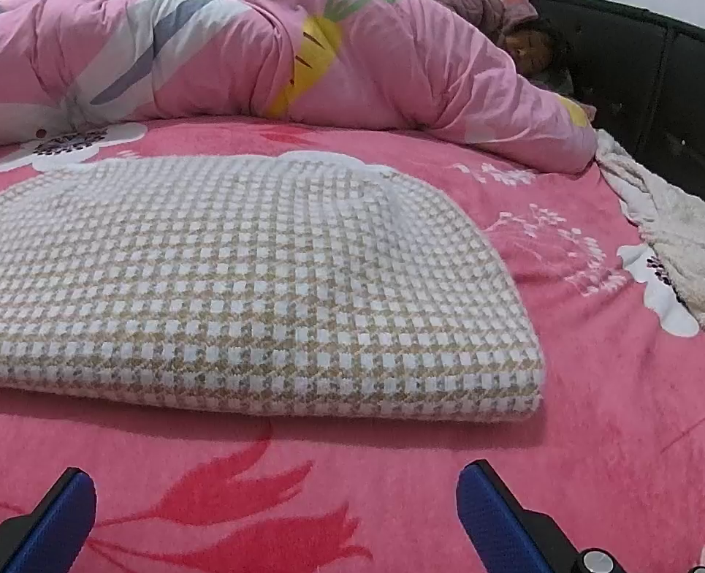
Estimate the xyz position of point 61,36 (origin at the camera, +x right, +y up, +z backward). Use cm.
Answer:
(-41.0, 40.3, -49.8)

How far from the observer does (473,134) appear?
2.276 feet

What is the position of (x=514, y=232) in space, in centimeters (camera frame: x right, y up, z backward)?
(17.4, 6.0, -45.6)

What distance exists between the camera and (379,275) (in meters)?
0.285

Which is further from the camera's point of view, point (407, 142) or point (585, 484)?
point (407, 142)

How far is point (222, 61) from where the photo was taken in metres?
0.614

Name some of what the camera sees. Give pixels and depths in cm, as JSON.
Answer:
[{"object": "bunched pink quilt", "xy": [278, 53], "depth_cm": 60.8}, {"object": "pink flowered bed cover", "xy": [351, 463], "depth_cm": 22.6}]

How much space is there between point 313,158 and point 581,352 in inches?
15.69

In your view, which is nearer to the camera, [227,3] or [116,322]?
[116,322]

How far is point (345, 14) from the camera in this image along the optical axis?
61.2 centimetres

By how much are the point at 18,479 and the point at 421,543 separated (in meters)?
0.217

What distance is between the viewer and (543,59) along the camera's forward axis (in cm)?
104.7

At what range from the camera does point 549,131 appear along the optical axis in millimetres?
665

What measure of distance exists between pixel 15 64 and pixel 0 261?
47.9 centimetres

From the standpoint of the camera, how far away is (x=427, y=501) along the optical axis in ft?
0.701

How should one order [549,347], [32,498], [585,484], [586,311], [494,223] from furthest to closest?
1. [494,223]
2. [586,311]
3. [549,347]
4. [585,484]
5. [32,498]

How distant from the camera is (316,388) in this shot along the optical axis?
0.225 m

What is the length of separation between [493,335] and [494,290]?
2.17 inches
